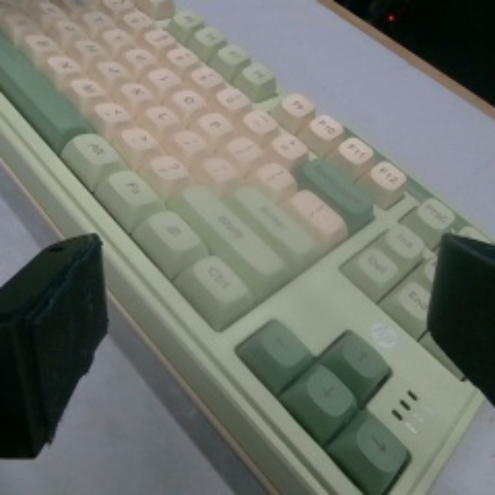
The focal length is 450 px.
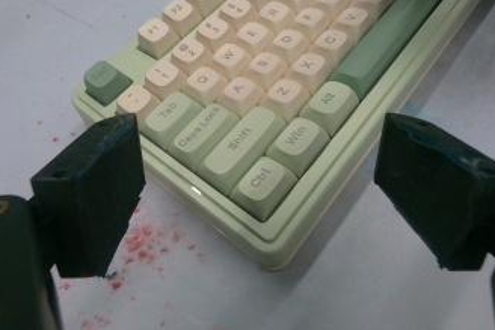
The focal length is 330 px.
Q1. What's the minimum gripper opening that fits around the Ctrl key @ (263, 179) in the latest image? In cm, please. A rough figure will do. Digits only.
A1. 2

